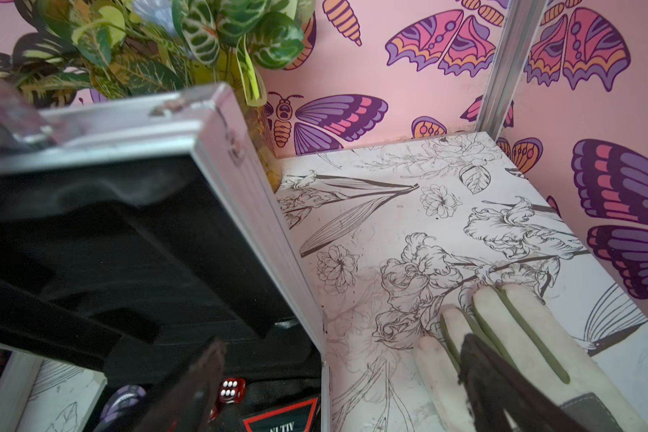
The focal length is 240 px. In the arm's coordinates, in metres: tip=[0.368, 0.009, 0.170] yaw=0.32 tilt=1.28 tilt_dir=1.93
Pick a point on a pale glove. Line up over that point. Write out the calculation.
Pale glove: pixel (526, 337)
Spot straight below the gripper: (366, 424)
Gap right in the picture ≈ 0.151 m
Gap up in the picture ≈ 0.056 m
Picture right, in the arm's axes = (cos(yaw), sin(yaw)) = (cos(0.32), sin(0.32)) = (0.949, 0.315)
Picture up, in the arm's axes = (-sin(yaw), cos(yaw)) = (-0.315, 0.949)
Move = gap right × picture right + gap up × picture up = 0.151 × (0.949, 0.315) + 0.056 × (-0.315, 0.949) = (0.126, 0.101) m
Goal = tip + move = (0.368, 0.009) + (0.126, 0.101) = (0.494, 0.110) m
Length of the move = √(0.126² + 0.101²) = 0.161 m
Lined up already (within 0.02 m)? 0.161 ≥ 0.02, so no
